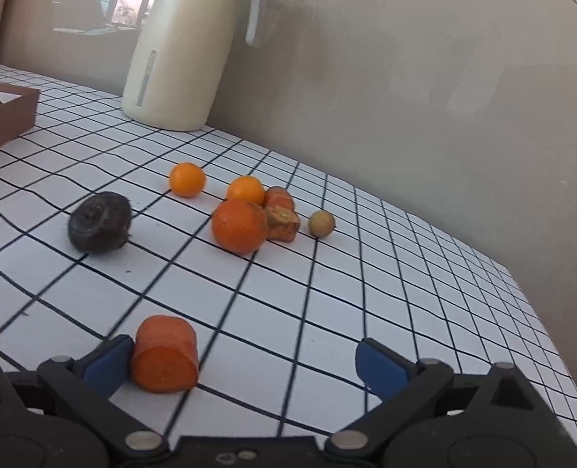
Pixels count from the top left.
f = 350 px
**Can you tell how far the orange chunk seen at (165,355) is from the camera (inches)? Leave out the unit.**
4.6

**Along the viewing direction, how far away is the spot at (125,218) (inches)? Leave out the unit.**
7.7

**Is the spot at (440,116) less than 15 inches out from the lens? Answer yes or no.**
No

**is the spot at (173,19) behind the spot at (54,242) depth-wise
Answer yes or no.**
Yes

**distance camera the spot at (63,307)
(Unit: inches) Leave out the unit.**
6.0

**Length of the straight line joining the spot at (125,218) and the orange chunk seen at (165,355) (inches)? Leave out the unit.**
4.3

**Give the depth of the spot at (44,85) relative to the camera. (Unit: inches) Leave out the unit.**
18.2

